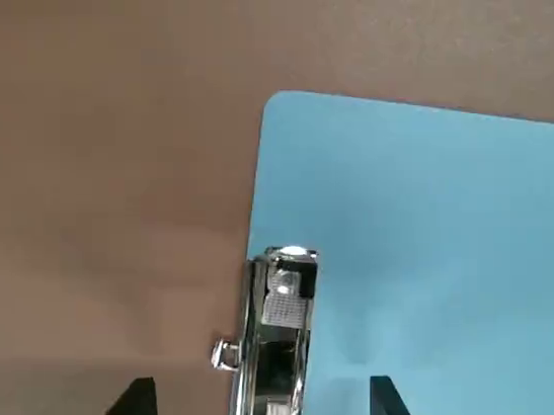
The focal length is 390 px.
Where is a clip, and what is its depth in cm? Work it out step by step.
Location: (277, 358)
Opposite edges: (212, 356), (306, 367)
Span in pixels = √((306 - 212)² + (367 - 356)²) = 95 px
Real span ≈ 3.9 cm
Distance = focal length · real span / span in pixels = 390 · 3.9 / 95 = 16.0 cm
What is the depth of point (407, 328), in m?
0.161
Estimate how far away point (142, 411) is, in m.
0.126
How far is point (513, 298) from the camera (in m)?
0.160
